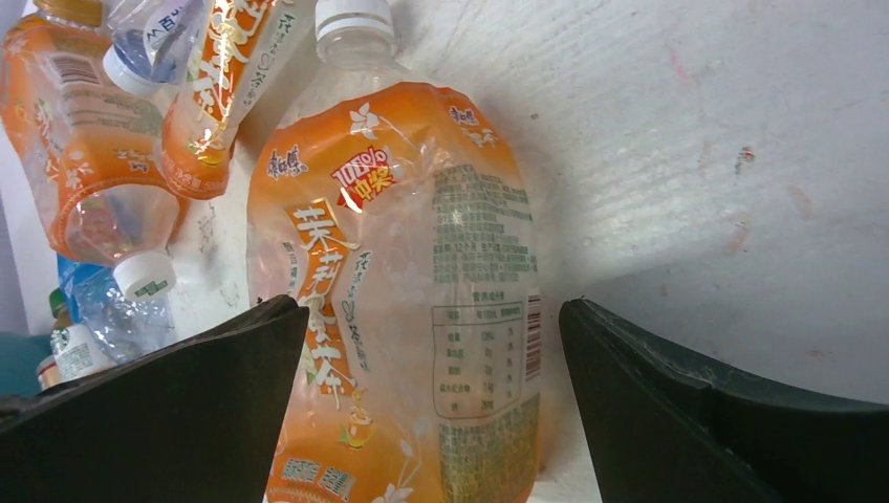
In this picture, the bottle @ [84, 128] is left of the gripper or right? left
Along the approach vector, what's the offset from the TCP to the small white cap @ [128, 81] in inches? approx. 6.7 inches
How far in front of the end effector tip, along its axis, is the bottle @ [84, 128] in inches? approx. 5.5 inches
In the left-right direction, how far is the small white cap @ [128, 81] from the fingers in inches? left: 7.3 inches
